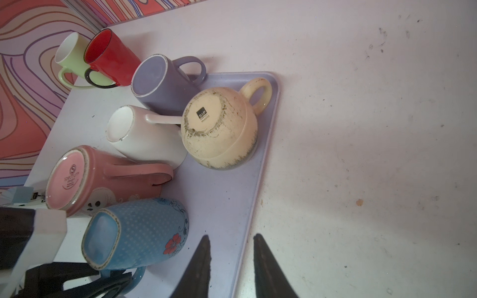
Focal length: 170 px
> Could you say whether the pink ghost mug at pixel [103, 175] or the upside-down blue dotted ceramic mug at pixel [144, 226] is closer to the end effector tips?
upside-down blue dotted ceramic mug
> Forward gap along the gripper's axis between gripper tips and the lilac plastic tray at pixel [226, 185] (centimeters)?
13.6
